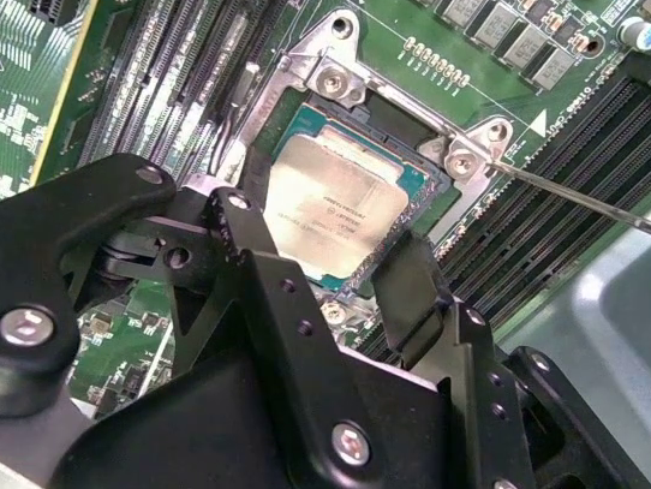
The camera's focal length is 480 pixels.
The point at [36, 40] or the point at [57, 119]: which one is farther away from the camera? point at [36, 40]
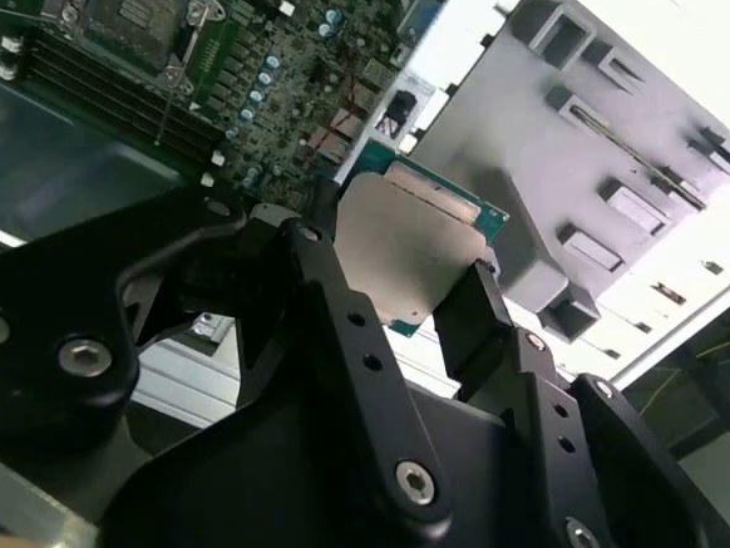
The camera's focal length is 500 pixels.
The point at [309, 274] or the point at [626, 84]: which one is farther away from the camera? point at [626, 84]
